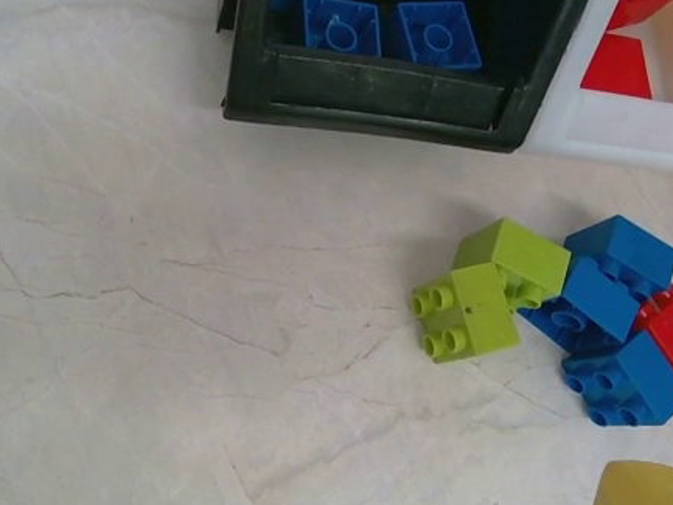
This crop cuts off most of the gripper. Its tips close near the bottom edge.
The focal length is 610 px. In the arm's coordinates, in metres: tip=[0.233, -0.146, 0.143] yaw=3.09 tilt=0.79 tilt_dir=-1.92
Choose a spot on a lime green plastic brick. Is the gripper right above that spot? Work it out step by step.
Lime green plastic brick: at (532, 263)
Spot straight below the gripper: (180, 472)
Offset right in the picture: about 0.123 m
Offset up in the picture: about 0.073 m
Picture right, in the arm's axes = (cos(yaw), sin(yaw)) = (cos(3.09), sin(3.09)) = (-0.999, 0.052)
Picture up, in the arm's axes = (-sin(yaw), cos(yaw)) = (-0.052, -0.999)
Move = offset right * picture right + offset up * picture up = 0.123 * (-0.999, 0.052) + 0.073 * (-0.052, -0.999) = (-0.127, -0.067) m
Goal = tip + move = (0.233, -0.146) + (-0.127, -0.067) = (0.106, -0.213) m
Distance to move = sqrt((-0.127)^2 + (-0.067)^2) = 0.144 m
Lined up (within 0.02 m)? 0.144 >= 0.02, so no
